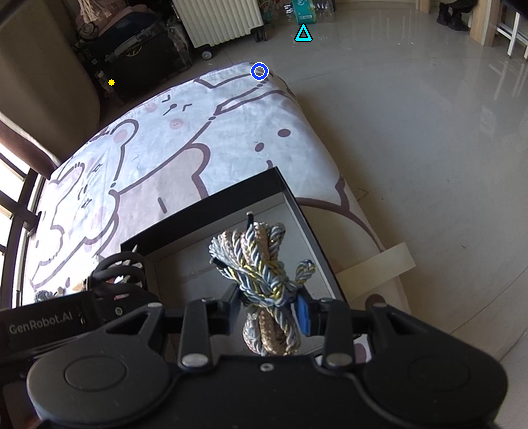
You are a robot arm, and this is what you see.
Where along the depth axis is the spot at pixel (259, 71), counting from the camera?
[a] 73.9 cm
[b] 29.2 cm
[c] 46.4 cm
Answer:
[c] 46.4 cm
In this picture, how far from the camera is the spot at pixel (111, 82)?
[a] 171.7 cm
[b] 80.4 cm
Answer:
[b] 80.4 cm
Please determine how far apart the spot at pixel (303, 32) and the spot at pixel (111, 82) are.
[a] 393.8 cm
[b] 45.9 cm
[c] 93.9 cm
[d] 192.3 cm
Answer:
[c] 93.9 cm
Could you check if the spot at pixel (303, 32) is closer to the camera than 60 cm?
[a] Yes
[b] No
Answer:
[b] No
